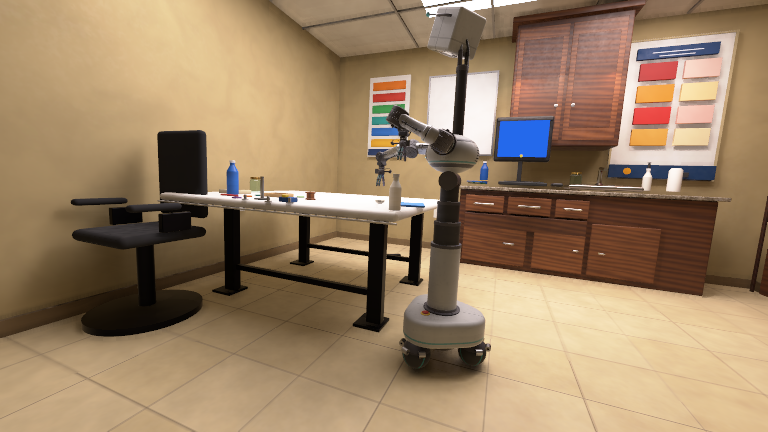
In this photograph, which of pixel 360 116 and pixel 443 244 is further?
pixel 360 116

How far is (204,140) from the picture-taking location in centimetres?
193.2

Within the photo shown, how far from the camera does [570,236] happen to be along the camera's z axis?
299.7 cm

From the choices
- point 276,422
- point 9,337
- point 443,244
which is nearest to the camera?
point 276,422

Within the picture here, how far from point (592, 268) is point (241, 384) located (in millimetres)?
3166

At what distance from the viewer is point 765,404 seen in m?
1.311

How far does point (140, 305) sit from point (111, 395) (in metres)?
0.806

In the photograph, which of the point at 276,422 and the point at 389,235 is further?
the point at 389,235

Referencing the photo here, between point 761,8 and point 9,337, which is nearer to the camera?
point 9,337

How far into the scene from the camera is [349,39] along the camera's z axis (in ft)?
12.580

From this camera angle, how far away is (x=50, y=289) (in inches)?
68.15

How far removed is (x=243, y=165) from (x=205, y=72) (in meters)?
0.839

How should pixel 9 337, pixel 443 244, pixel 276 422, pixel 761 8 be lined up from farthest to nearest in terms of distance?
1. pixel 761 8
2. pixel 9 337
3. pixel 443 244
4. pixel 276 422

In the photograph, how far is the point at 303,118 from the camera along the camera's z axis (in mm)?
3734

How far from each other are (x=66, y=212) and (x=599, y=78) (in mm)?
4374

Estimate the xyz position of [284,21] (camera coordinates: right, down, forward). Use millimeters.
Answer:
(-1101, -2152, 3290)

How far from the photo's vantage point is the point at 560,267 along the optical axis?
3055 millimetres

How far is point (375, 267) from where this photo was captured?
1.814 m

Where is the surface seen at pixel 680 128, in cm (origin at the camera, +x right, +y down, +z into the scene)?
(300.5, -88.7, 301.4)

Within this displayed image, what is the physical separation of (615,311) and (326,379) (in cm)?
221.5

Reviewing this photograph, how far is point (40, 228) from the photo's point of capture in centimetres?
167.3

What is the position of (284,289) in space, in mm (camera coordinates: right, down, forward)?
(-803, 594, 2402)

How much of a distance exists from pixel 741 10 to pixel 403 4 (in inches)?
126.64
